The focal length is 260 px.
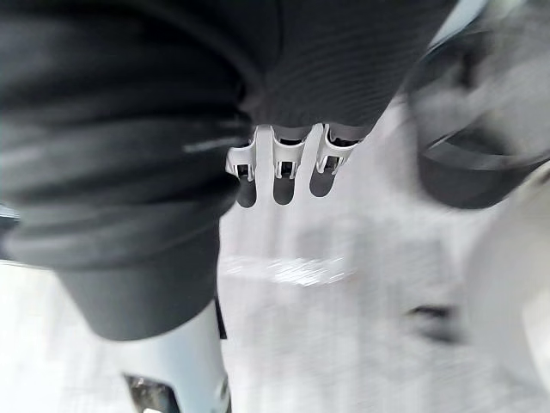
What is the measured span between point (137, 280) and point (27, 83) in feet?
0.123

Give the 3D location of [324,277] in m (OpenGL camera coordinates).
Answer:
(0.132, -0.138, -0.592)

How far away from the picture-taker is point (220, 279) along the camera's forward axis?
0.720m

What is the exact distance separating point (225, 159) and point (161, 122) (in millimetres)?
17

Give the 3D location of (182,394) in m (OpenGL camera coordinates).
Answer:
(-0.021, -0.044, -0.065)

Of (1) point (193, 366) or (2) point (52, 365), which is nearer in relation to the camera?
(1) point (193, 366)

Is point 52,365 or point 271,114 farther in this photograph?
point 52,365

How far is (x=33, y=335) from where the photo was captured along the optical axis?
41.62 inches

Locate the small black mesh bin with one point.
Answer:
(481, 159)

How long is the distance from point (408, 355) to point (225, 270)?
0.460 metres

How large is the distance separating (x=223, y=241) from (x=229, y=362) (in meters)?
0.310

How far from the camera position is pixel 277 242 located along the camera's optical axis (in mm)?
669

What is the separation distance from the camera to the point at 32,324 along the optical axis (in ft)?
3.563

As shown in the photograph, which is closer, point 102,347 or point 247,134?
point 247,134

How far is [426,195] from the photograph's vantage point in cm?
54.4

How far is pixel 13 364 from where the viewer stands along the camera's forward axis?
1.080 m

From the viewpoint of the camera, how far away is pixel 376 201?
1.922 feet

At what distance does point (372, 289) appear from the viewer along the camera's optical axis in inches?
21.33
